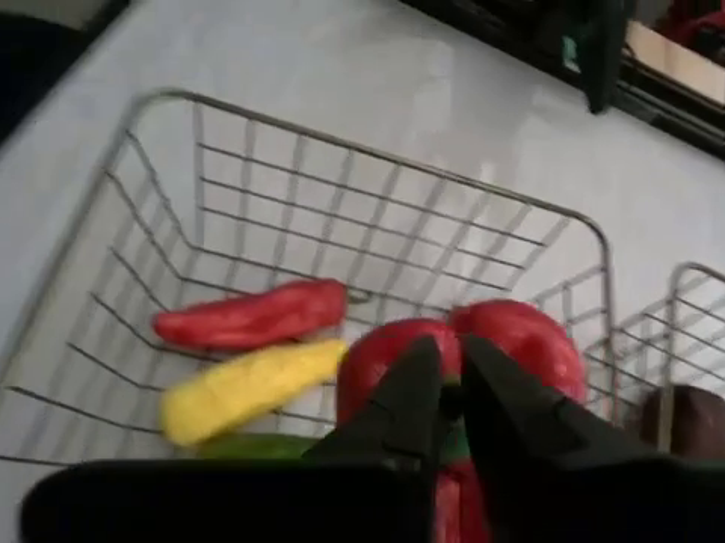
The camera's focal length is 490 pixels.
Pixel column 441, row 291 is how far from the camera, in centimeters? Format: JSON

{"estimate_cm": 41.1}

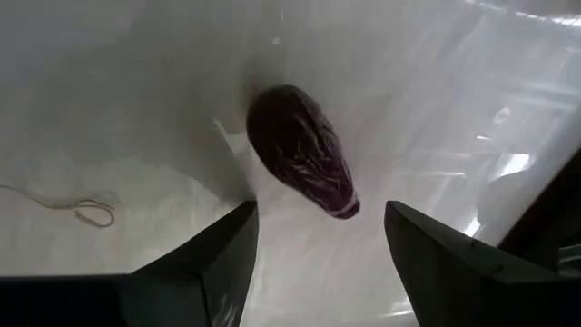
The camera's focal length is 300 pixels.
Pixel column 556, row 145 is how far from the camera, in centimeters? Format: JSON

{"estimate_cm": 14.4}

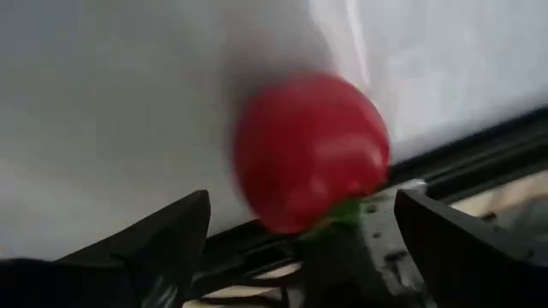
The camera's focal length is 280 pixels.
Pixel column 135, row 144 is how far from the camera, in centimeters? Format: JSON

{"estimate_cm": 15.6}

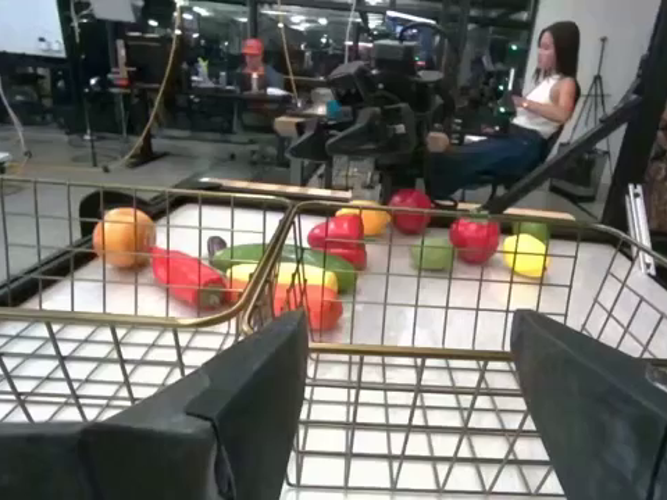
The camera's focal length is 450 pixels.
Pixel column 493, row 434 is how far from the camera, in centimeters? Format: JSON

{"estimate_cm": 31.6}

